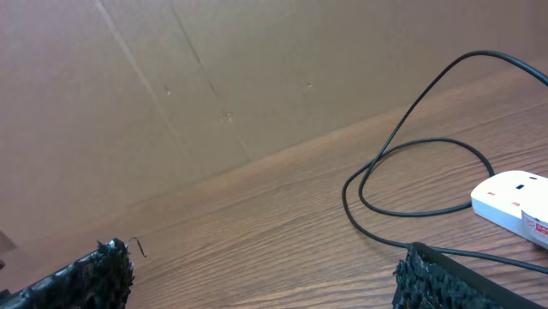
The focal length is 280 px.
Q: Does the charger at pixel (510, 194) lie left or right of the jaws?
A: Right.
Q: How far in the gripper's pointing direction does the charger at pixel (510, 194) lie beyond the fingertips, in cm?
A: 15.6 cm.
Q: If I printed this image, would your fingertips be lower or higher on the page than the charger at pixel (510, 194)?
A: Lower.
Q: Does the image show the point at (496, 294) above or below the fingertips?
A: Below.
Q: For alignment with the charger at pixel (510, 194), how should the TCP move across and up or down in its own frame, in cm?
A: Right 23.1 cm, down 7.6 cm.
